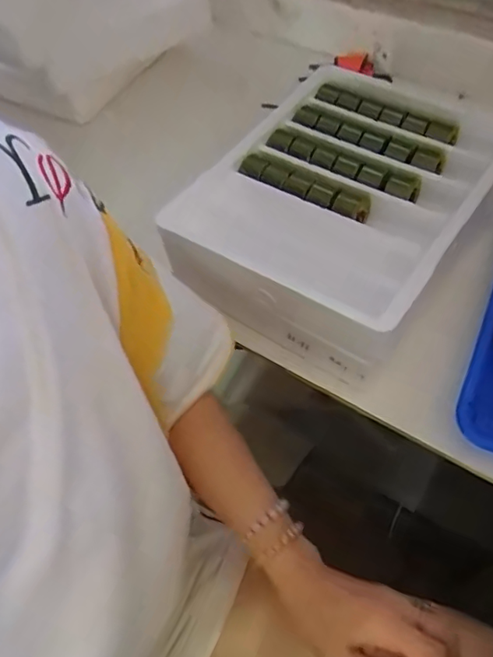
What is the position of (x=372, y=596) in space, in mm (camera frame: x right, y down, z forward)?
(100, 213, 403)

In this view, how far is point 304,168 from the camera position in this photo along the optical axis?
1.840 ft

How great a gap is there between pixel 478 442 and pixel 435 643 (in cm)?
15.8

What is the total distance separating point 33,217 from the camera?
23.8 cm

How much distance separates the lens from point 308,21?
0.835 m

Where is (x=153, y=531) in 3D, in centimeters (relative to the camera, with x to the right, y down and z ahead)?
(-6.3, 13.8, 35.5)

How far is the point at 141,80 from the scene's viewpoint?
860 millimetres

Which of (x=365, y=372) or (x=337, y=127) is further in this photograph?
(x=337, y=127)

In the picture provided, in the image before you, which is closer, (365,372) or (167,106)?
(365,372)

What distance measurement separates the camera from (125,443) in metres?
0.309

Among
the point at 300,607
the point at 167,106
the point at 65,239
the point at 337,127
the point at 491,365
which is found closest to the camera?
the point at 65,239

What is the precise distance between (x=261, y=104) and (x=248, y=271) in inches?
16.03

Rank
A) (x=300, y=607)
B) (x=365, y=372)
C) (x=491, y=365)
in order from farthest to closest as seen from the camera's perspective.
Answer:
(x=491, y=365) → (x=365, y=372) → (x=300, y=607)

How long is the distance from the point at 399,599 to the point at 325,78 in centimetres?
57.7

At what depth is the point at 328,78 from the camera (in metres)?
0.648

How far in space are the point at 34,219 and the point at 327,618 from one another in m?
0.355

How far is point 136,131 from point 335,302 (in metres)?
0.599

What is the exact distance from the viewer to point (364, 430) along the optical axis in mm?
905

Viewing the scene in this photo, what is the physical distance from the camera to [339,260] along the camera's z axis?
0.476m

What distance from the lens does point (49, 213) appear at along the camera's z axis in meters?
0.242

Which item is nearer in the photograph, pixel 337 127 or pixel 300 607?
pixel 300 607

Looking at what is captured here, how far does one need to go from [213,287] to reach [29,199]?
1.002 ft

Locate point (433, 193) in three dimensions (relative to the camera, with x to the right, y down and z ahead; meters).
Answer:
(0.199, -0.143, 0.560)
